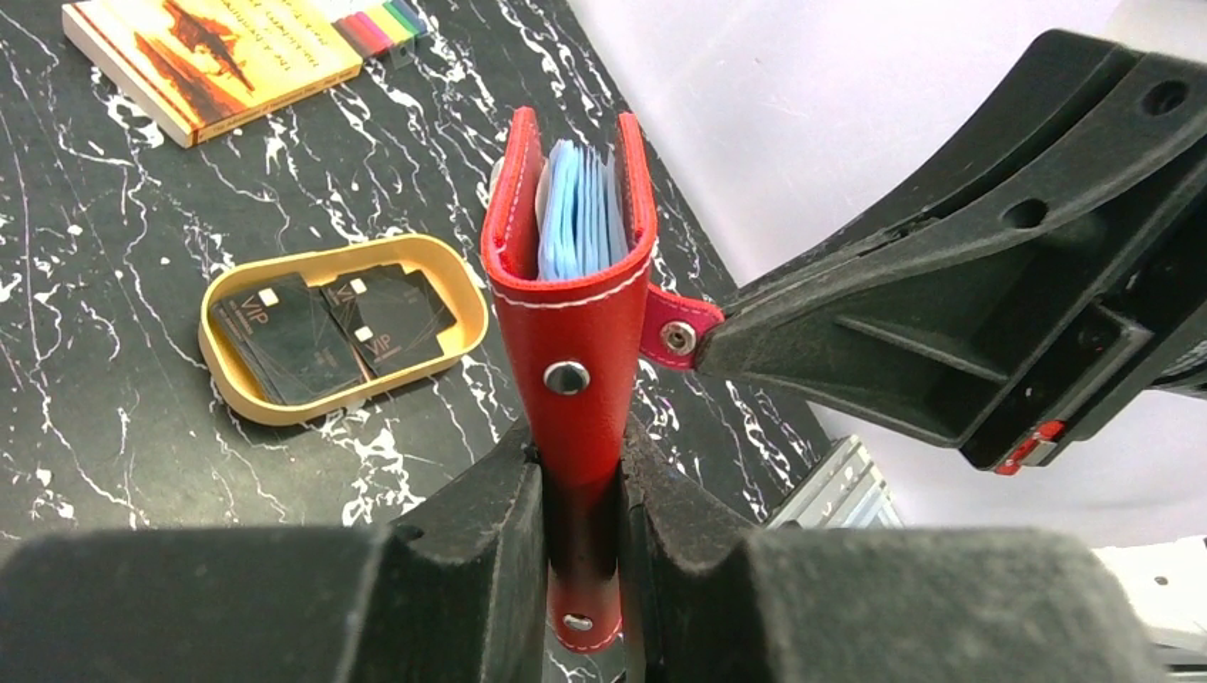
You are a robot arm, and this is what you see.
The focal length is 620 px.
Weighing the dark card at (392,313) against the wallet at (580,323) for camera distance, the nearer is the wallet.
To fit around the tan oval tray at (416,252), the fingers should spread 10.9 centimetres.
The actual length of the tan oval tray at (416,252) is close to 19.4 centimetres.
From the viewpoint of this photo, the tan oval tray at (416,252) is 48.7 centimetres away.
